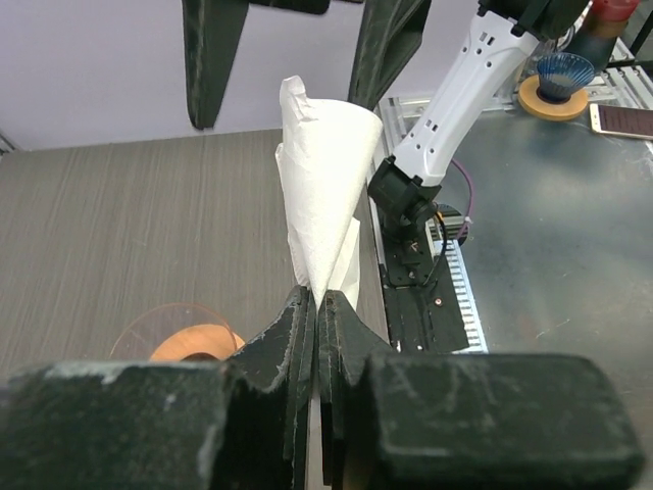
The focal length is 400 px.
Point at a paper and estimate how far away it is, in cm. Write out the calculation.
Location: (324, 152)
Edge pixels: (318, 306), (331, 101)
Size in the image = √((331 − 318)² + (306 − 101)²) = 205 px
Real size ≈ 6.5 cm
Depth = focal length × real size ÷ size in the image = 400 × 6.5 ÷ 205 = 12.7 cm
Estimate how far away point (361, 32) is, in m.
0.130
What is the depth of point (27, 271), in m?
0.647
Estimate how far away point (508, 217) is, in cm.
64.8
